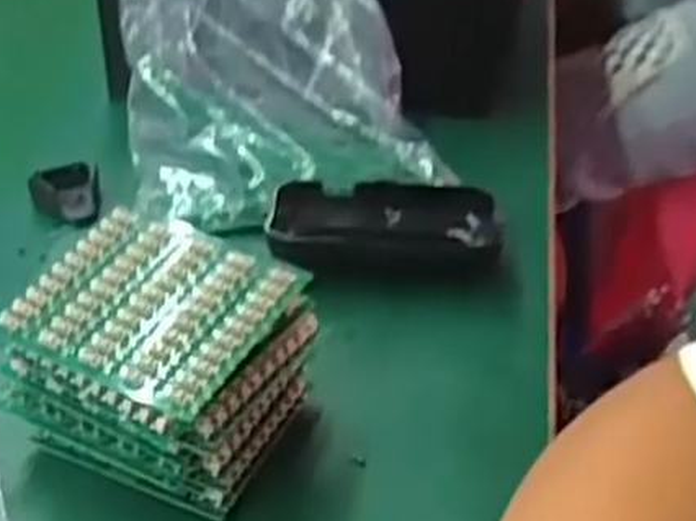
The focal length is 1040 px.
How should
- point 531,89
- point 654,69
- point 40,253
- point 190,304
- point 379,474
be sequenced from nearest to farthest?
1. point 190,304
2. point 379,474
3. point 40,253
4. point 531,89
5. point 654,69

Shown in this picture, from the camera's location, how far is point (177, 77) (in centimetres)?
57.8

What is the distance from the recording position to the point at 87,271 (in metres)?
0.390

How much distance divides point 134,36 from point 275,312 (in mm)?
280

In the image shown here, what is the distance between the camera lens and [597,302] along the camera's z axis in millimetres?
1293

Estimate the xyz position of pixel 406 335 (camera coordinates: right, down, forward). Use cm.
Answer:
(2.6, 3.5, 47.7)

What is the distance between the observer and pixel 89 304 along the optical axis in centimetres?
37.5

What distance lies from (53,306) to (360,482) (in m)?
0.138

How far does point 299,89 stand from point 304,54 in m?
0.018

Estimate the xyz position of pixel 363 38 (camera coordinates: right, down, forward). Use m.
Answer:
(0.007, -0.118, 0.588)

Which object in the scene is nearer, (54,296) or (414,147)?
(54,296)

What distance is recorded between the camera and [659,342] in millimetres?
1000

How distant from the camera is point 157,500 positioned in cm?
38.7

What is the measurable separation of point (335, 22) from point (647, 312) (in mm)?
563

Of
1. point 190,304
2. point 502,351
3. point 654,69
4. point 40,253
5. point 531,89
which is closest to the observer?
point 190,304

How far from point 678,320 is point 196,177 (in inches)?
24.10

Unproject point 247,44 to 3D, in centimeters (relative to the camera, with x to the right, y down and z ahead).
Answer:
(-5.5, -11.4, 57.9)

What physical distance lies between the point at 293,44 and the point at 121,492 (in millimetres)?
284

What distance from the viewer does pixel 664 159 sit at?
1.122 metres

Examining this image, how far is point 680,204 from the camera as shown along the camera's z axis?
49.40 inches

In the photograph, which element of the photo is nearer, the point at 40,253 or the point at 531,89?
the point at 40,253

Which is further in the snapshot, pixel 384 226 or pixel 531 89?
pixel 531 89

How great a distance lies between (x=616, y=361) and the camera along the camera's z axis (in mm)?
977
